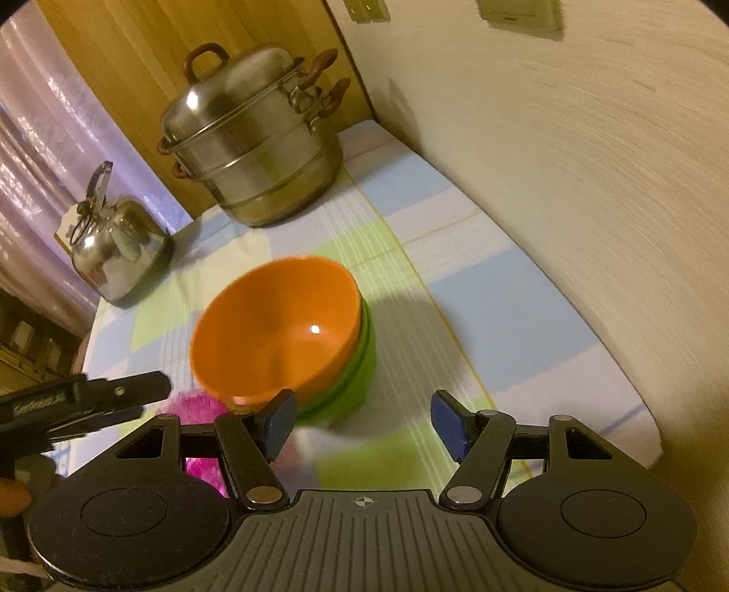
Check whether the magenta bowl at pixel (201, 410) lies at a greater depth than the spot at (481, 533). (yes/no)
Yes.
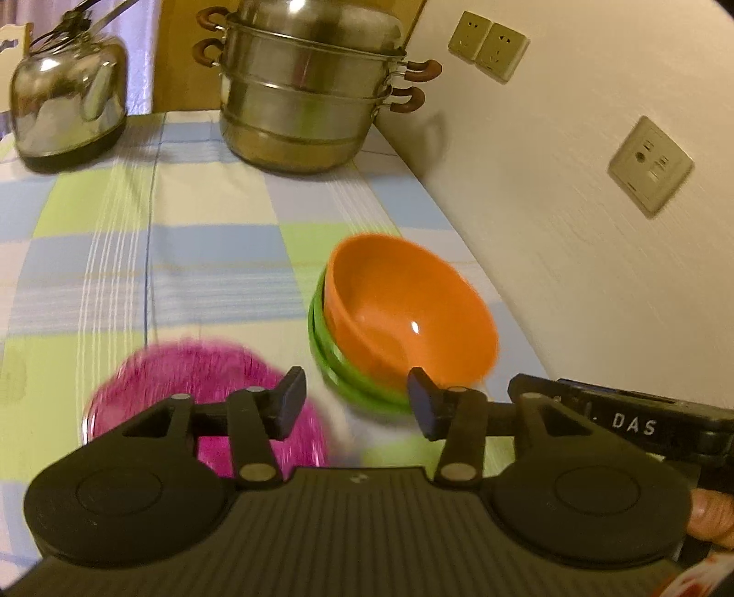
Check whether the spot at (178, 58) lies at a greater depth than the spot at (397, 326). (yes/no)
Yes.
